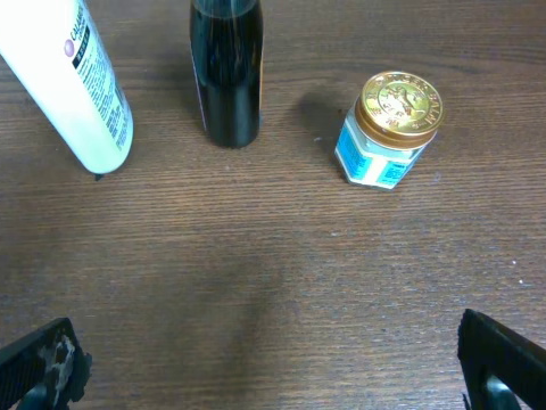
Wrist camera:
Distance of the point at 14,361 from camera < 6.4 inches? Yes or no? yes
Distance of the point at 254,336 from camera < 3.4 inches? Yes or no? no
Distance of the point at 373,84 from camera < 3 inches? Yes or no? no
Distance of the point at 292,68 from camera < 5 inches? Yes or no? no
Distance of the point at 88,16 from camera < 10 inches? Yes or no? yes
